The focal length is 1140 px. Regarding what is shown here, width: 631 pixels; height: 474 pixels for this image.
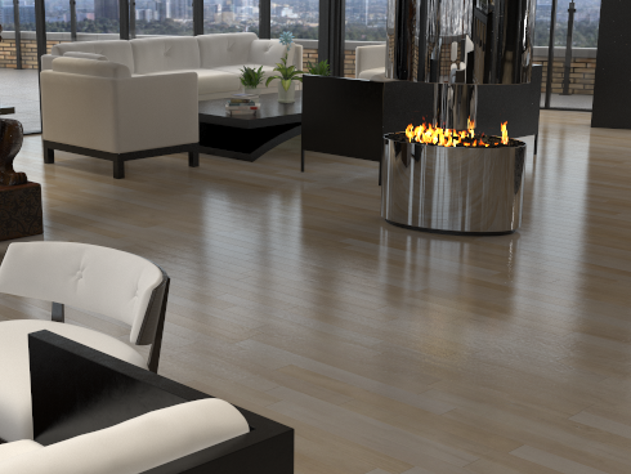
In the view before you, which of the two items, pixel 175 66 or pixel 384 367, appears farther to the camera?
pixel 175 66

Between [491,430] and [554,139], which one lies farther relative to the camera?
[554,139]

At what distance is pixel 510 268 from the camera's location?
611 centimetres

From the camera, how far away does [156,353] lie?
135 inches

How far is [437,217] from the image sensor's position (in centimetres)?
683

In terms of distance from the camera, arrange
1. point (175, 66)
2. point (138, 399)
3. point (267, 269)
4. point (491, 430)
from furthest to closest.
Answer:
point (175, 66) > point (267, 269) > point (491, 430) > point (138, 399)

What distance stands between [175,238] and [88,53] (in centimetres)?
409

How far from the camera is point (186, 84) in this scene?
29.0 ft

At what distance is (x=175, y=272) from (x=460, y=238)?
1792 millimetres

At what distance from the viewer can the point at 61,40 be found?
10830mm

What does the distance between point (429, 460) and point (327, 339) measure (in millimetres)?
1265

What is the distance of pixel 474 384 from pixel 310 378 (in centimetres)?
63

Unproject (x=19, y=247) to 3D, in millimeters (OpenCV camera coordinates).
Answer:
(-981, 36, 3721)

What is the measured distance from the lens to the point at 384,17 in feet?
43.6

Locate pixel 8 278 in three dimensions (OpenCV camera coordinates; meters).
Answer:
(-1.02, 0.14, 3.70)

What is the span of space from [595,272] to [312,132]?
321cm

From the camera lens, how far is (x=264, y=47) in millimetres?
11973

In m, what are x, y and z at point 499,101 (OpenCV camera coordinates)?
(1.46, -1.08, 9.25)

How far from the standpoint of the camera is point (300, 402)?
419 cm

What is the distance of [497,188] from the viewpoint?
22.1 feet

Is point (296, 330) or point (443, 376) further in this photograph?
point (296, 330)

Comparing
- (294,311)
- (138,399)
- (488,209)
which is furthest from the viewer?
(488,209)

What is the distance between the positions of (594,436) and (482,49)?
10.3 ft
